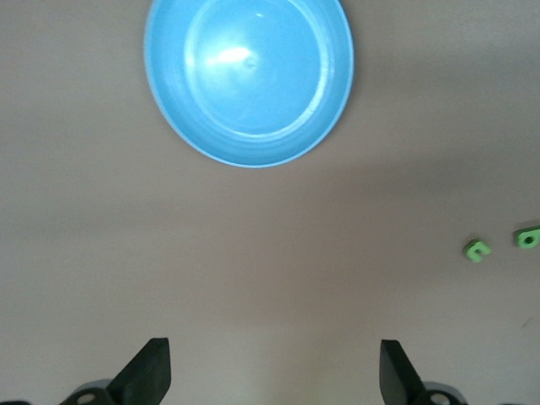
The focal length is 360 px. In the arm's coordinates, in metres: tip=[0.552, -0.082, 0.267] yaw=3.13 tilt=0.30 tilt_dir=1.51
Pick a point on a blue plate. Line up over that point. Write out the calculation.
Blue plate: at (248, 77)
Spot straight below the gripper: (291, 188)
Gap right in the picture ≈ -0.040 m
Gap up in the picture ≈ 0.122 m
Picture right, in the arm's axes = (cos(yaw), sin(yaw)) = (cos(3.13), sin(3.13)) = (-1.000, 0.012)
Picture up, in the arm's axes = (-sin(yaw), cos(yaw)) = (-0.012, -1.000)
Move = gap right × picture right + gap up × picture up = -0.040 × (-1.000, 0.012) + 0.122 × (-0.012, -1.000) = (0.039, -0.122) m
New position = tip + move = (0.552, -0.082) + (0.039, -0.122) = (0.591, -0.204) m
Distance to move = √(0.039² + (-0.122)²) = 0.128 m
Lined up before the move (within 0.02 m)? 0.128 ≥ 0.02, so no
